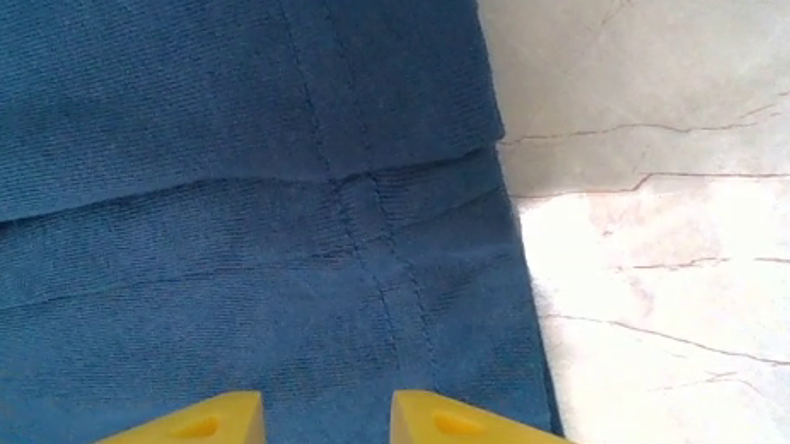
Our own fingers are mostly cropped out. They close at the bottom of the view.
Operator: Question for the scene: gripper goes 9 centimetres ahead in its facing direction — is the navy cloth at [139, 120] still beyond it?
Robot: no
Operator: In the eye-in-hand camera, how far vertically is the navy cloth from the gripper's approach line? Round it.
Robot: up: 3 centimetres
Operator: For the next grasp on the navy cloth, shift left or shift right?
Robot: left
